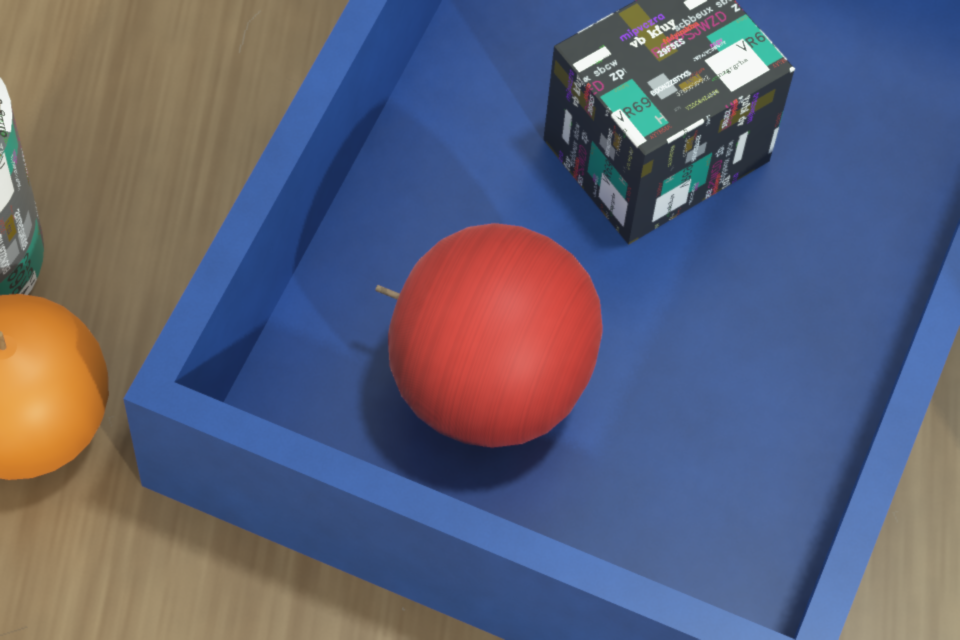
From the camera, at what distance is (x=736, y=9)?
0.94m

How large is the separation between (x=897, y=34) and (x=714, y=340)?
170mm

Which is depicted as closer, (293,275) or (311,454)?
(311,454)

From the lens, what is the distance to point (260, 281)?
0.91 metres

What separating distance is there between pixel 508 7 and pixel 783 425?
220 millimetres

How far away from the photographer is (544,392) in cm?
86.8

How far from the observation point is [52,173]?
976 mm

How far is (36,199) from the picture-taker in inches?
38.20

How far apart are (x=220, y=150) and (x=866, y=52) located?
0.27 metres

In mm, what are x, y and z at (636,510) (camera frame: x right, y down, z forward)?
(59, 72, 913)

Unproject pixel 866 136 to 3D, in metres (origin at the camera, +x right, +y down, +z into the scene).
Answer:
(0.159, -0.076, 0.996)

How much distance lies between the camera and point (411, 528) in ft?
2.75

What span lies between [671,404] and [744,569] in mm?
73

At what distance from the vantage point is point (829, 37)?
101.8 centimetres

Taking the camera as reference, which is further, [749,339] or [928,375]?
[749,339]

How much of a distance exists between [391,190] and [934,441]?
9.34 inches

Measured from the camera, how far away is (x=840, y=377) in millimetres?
943

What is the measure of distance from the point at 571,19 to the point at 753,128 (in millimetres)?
110

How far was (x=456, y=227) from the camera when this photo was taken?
0.97 metres

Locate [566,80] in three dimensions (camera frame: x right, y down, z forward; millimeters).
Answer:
(33, -93, 935)
